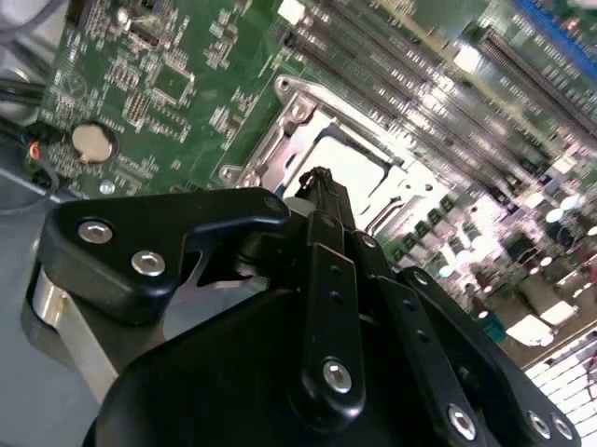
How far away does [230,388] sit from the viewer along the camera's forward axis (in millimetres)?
62

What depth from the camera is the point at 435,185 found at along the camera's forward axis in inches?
7.97

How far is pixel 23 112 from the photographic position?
7.95 inches

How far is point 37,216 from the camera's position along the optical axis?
0.627ft

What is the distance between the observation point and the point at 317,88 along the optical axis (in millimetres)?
176

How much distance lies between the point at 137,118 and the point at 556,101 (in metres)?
0.204

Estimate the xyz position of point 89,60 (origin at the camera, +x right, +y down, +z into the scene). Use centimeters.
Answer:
(-9.9, -7.6, 17.4)

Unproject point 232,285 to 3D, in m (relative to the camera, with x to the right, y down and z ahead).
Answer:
(-0.020, 0.020, 0.112)

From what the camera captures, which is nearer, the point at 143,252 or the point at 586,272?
the point at 143,252

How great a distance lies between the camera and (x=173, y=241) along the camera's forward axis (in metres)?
0.084

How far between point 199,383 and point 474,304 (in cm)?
23.0

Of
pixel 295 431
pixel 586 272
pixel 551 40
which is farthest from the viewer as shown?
pixel 586 272

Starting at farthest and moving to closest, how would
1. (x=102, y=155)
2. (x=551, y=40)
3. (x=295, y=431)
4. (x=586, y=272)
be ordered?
(x=586, y=272), (x=102, y=155), (x=551, y=40), (x=295, y=431)

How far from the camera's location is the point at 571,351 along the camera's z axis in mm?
291

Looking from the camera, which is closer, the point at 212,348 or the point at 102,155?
the point at 212,348

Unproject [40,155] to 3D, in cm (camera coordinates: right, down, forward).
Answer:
(-12.6, -3.2, 18.0)

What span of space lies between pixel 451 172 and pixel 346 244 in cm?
10.4

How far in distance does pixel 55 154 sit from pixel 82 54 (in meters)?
0.058

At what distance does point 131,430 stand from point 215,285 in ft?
0.194

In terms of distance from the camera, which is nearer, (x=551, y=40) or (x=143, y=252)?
(x=143, y=252)

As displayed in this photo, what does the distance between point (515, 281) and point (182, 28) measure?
241 mm

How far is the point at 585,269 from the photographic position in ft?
0.696

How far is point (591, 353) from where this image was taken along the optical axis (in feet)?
0.948
